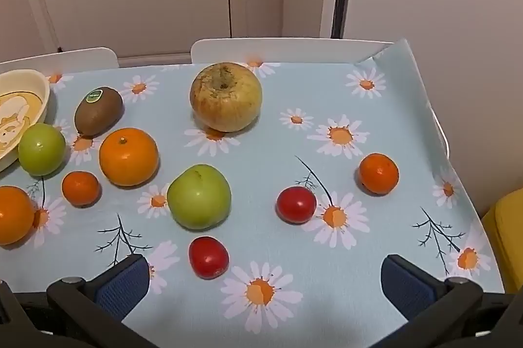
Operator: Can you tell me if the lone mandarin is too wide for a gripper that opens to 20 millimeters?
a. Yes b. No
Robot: a
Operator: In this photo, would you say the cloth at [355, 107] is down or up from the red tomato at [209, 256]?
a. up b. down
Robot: a
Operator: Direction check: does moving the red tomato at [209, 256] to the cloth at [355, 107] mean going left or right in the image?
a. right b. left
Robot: a
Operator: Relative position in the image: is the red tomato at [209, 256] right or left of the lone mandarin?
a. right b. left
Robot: b
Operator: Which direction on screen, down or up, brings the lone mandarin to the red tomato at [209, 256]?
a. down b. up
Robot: a
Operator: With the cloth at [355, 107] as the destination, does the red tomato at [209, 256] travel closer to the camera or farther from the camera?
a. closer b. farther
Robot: b
